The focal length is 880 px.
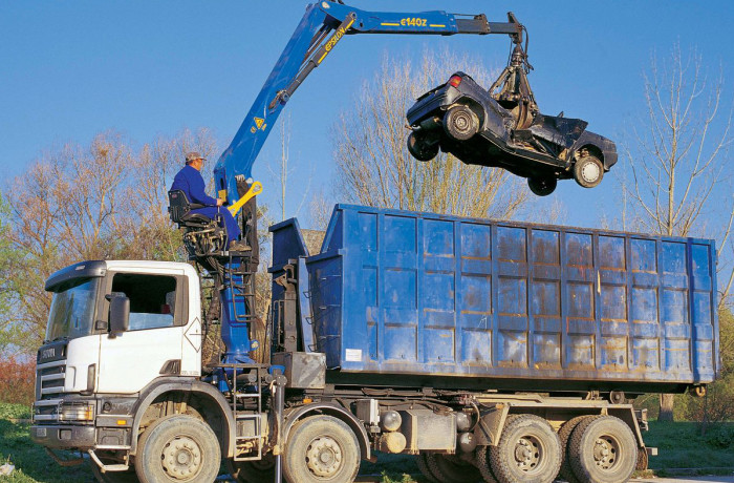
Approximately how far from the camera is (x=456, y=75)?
496 inches

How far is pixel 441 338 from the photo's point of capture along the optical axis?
446 inches

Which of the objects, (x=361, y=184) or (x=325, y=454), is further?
(x=361, y=184)

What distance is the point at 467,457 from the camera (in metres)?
12.0

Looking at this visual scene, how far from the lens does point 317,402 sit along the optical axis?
10.8 metres

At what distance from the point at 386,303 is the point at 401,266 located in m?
0.54

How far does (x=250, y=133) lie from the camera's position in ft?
39.3

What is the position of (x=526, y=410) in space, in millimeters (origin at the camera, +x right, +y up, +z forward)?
(2181, -2295, 12031)

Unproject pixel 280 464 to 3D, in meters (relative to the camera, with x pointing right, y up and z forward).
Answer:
(-0.99, -2.55, 10.10)

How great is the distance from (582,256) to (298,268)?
13.5 ft

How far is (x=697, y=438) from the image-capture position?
19797 mm

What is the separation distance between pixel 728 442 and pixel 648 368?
7.16 meters

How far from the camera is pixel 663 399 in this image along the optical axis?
27.0 m

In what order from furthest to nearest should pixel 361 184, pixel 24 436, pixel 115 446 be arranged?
pixel 361 184
pixel 24 436
pixel 115 446

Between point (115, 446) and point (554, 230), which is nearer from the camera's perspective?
point (115, 446)

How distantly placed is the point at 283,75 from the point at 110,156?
25.9 m

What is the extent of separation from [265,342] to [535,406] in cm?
374

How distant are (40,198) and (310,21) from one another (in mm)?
27081

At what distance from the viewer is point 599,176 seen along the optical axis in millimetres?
13383

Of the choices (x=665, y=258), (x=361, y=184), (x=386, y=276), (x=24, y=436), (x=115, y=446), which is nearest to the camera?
(x=115, y=446)

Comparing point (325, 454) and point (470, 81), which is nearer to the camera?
point (325, 454)

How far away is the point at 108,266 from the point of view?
973 centimetres

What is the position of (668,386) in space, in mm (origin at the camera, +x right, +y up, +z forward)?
(4538, -2186, 13281)
